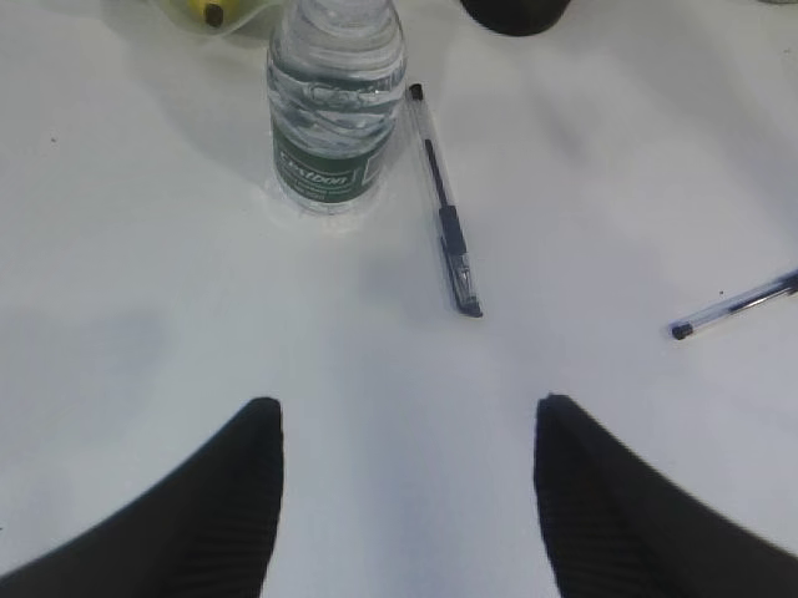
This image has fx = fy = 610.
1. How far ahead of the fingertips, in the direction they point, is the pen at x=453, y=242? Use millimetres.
Approximately 239 mm
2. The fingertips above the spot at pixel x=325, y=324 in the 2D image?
No
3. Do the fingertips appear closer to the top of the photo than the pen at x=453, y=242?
No
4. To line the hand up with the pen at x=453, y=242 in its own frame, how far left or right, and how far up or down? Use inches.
Right 1.1 in, down 1.4 in
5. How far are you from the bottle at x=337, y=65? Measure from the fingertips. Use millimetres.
Approximately 164 mm
